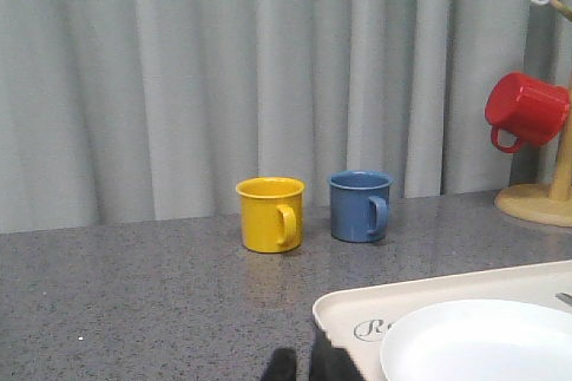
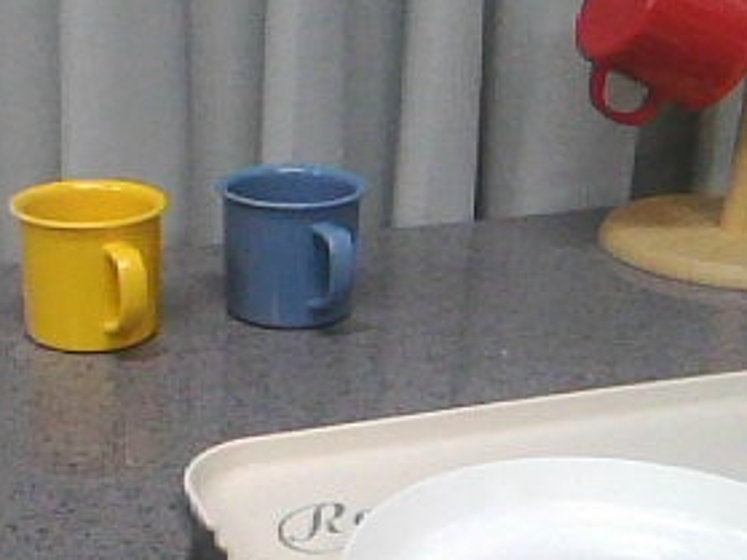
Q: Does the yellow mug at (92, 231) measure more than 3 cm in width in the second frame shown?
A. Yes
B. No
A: A. Yes
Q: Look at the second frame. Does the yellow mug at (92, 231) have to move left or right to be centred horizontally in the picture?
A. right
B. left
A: A. right
